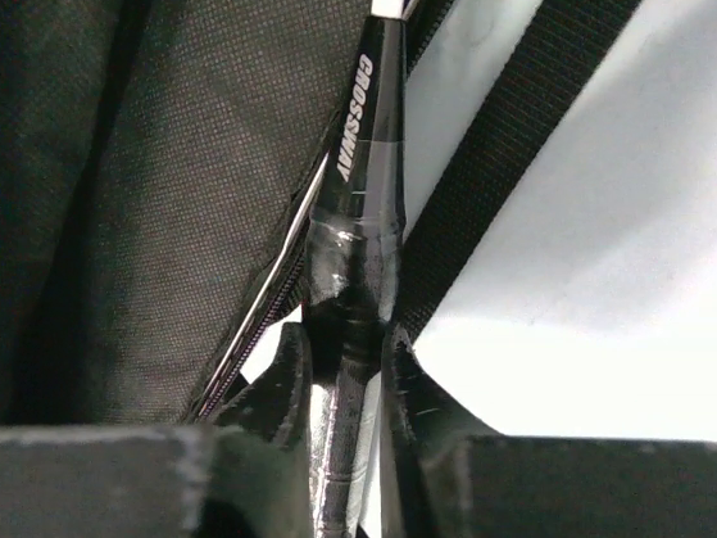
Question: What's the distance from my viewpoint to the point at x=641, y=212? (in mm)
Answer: Around 119 millimetres.

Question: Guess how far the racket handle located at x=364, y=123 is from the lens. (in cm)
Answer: Around 10.3 centimetres.

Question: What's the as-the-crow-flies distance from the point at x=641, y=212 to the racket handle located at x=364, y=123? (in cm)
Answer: Around 7.0 centimetres.

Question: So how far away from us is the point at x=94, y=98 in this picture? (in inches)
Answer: Around 5.8 inches.

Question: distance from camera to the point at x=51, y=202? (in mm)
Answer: Around 155 millimetres.

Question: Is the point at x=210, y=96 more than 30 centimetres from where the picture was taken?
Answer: No.

